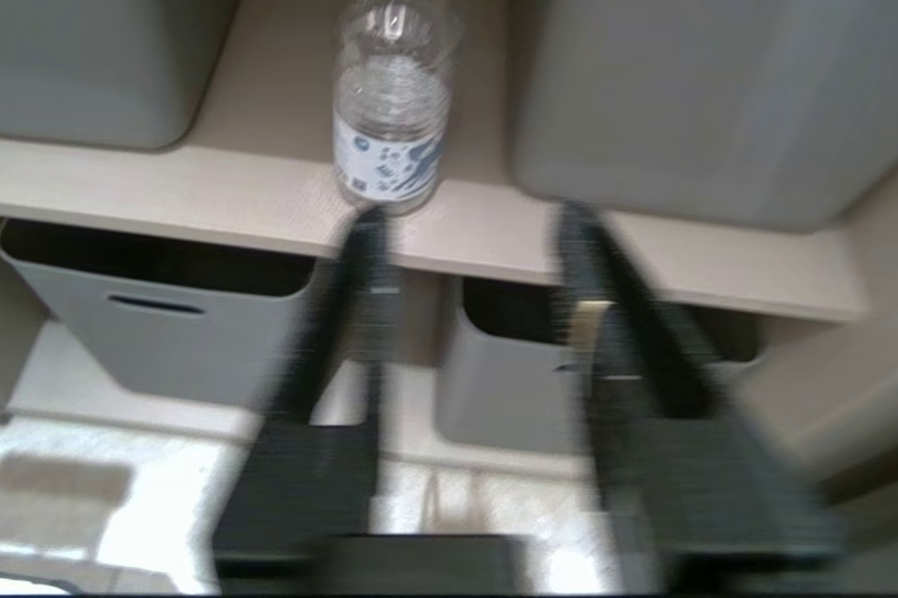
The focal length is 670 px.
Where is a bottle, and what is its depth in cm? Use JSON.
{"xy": [399, 20], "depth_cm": 32.0}
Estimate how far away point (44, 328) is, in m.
0.768
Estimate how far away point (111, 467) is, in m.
0.731
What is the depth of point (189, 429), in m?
0.742
